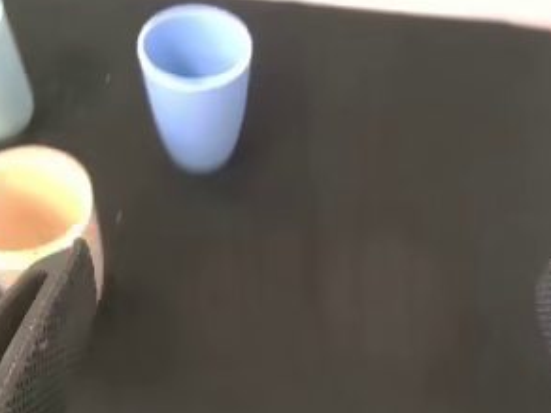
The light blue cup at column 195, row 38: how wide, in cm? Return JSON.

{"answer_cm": 6.9}

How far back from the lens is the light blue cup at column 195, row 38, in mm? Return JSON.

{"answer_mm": 446}

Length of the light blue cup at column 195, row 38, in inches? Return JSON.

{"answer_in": 4.7}

